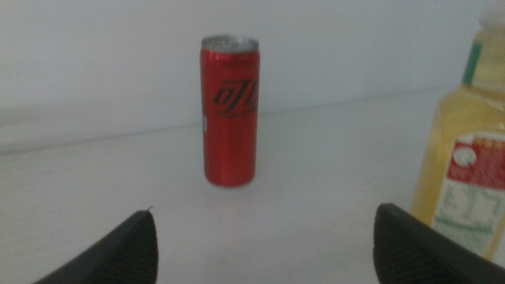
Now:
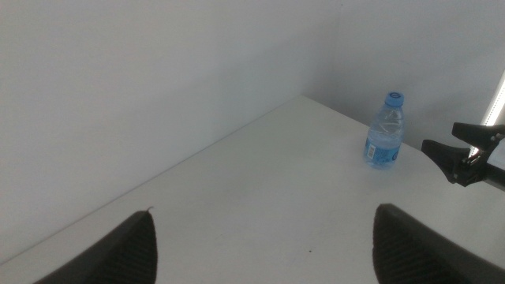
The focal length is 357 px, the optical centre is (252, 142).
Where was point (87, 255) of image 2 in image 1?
on the gripper
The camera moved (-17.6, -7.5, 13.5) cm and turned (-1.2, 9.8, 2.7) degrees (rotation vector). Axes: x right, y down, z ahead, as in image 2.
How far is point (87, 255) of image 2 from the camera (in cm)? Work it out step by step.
In image 1: it moves with the camera, so can't triangulate
Depth ≈ 8.8 cm
